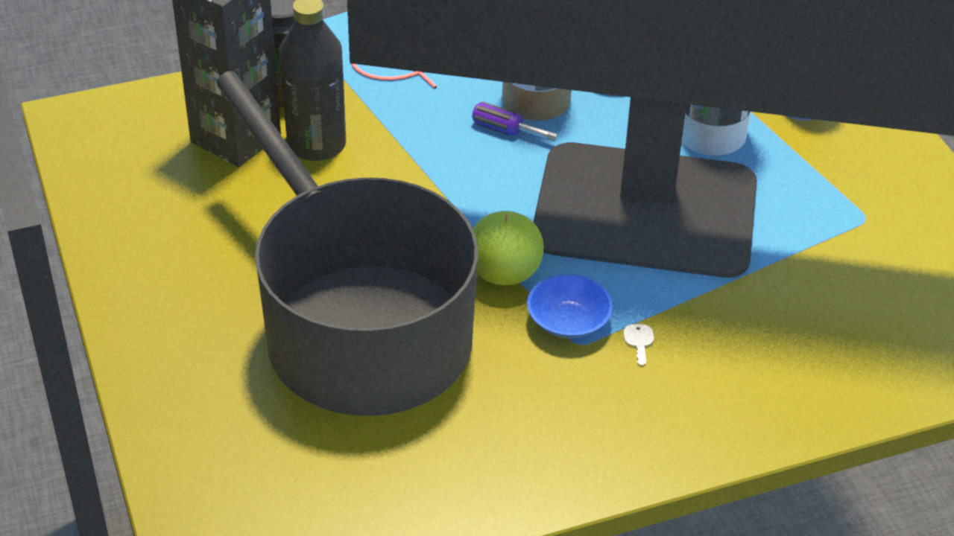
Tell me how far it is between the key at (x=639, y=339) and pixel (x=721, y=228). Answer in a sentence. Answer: That's roughly 0.18m.
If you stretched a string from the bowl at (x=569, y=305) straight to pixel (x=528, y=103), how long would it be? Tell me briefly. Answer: ~0.29m
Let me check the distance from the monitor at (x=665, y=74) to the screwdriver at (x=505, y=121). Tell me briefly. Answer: Looks like 0.25m.
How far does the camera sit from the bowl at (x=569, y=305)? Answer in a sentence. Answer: The depth is 1.65m.
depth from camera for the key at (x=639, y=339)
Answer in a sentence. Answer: I'd say 1.62m.
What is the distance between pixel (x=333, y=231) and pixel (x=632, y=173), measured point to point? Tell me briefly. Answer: 0.31m or so.
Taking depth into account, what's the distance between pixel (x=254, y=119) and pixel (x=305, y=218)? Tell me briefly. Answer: roughly 0.11m
